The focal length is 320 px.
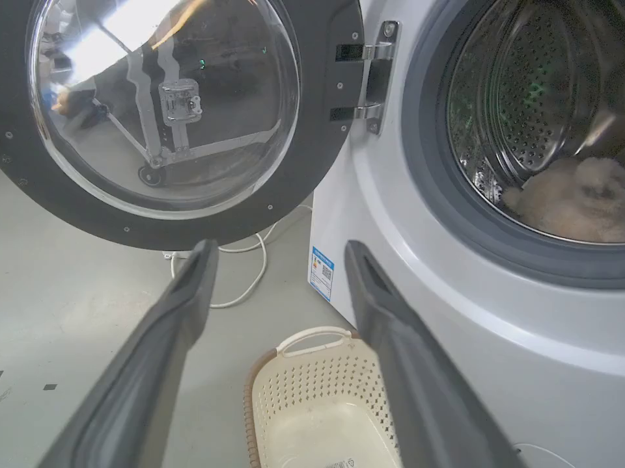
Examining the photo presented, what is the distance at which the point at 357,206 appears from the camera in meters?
0.530

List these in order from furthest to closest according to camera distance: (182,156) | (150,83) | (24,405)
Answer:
(24,405), (182,156), (150,83)

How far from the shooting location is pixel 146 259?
0.828m

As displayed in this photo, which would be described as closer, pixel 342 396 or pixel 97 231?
pixel 97 231

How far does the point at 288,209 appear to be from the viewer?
48.6cm

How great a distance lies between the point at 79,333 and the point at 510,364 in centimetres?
76.6

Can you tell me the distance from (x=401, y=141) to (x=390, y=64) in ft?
0.325

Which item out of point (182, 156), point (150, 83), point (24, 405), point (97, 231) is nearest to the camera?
point (150, 83)

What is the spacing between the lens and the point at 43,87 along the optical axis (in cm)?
29.0

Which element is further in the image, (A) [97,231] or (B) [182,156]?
(A) [97,231]

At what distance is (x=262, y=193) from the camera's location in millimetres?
448

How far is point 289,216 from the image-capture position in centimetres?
103.8

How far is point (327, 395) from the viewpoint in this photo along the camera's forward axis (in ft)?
1.794

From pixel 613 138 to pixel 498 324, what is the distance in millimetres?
420

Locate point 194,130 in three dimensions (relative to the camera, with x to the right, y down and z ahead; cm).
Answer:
(-12.9, -11.4, 33.3)

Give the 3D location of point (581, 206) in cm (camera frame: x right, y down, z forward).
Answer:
(34.4, -3.6, 43.8)

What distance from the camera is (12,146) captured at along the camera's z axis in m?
0.315

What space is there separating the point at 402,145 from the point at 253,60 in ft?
0.770

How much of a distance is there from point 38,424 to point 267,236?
2.153 ft

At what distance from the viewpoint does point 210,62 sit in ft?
1.000

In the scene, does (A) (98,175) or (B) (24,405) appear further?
(B) (24,405)

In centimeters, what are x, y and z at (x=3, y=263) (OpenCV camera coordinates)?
(-86.4, 8.4, 77.0)

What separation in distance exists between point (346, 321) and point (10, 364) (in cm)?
68.9
